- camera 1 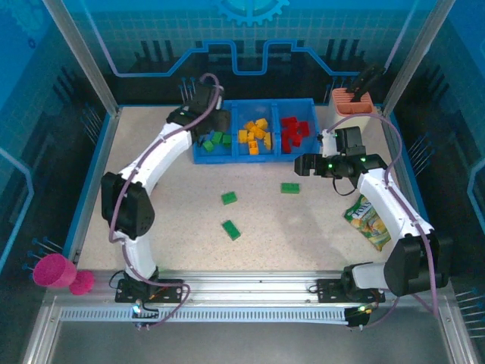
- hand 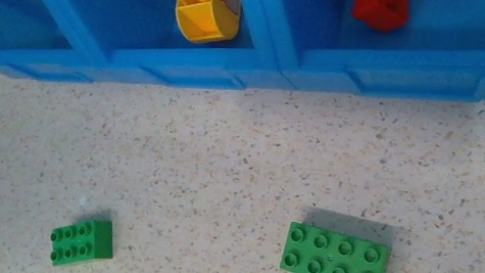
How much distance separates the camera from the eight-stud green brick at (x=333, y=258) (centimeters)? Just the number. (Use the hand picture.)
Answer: 24.5
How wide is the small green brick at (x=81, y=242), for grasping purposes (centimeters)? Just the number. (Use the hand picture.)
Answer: 3.1
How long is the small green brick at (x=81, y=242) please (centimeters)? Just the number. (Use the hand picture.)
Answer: 5.3
